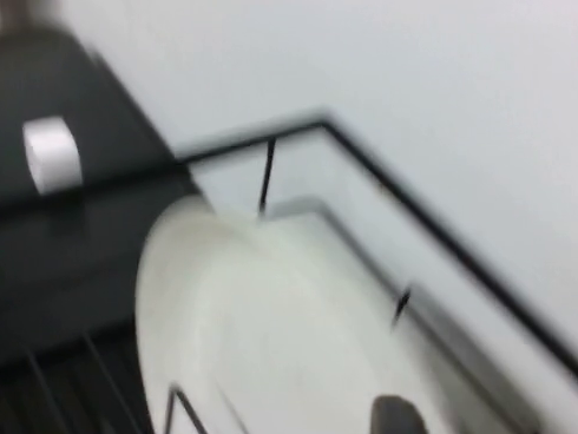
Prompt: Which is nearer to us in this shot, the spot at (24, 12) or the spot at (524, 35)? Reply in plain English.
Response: The spot at (524, 35) is in front.

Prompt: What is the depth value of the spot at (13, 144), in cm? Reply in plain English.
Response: Looks like 51.5cm.

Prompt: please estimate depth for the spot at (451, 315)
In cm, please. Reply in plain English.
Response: It's 37.6cm away.

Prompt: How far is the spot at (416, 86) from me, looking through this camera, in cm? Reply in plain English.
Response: 36.9cm from the camera.

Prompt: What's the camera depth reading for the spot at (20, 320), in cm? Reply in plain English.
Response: I'd say 39.5cm.

